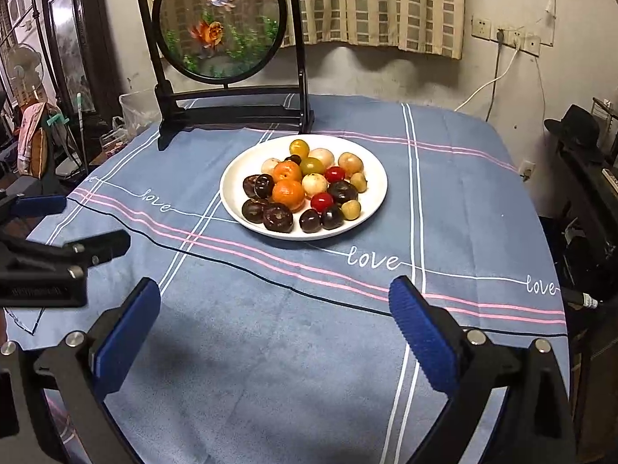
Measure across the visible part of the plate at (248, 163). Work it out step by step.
Actual span ≈ 25.4 cm
Edge pixels: (220, 187), (387, 187)
Apparent span = 387 - 220 = 167 px
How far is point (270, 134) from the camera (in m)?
0.60
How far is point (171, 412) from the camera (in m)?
0.20
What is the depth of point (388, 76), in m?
1.01
